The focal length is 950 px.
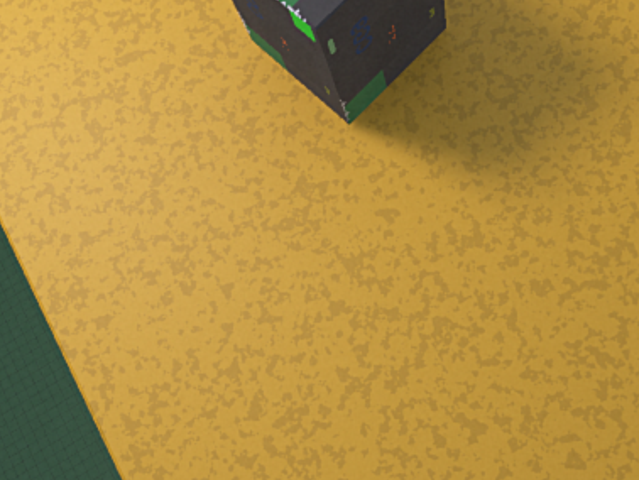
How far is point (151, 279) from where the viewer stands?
1.335ft

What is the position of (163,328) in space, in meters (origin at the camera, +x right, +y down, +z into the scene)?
(-0.066, 0.037, 0.400)

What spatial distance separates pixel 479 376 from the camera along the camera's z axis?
0.37 m

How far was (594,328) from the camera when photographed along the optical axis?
36.9 cm

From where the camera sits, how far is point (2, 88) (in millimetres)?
447

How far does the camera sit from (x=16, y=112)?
44.2cm

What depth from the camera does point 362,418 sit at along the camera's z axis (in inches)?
14.75

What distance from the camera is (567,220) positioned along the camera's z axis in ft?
1.26

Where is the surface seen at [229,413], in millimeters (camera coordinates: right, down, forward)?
(-37, 70, 385)

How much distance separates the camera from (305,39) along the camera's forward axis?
35.4 cm

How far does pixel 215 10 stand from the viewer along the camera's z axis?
0.44 metres

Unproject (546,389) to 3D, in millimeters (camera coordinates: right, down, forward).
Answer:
(88, 58, 366)
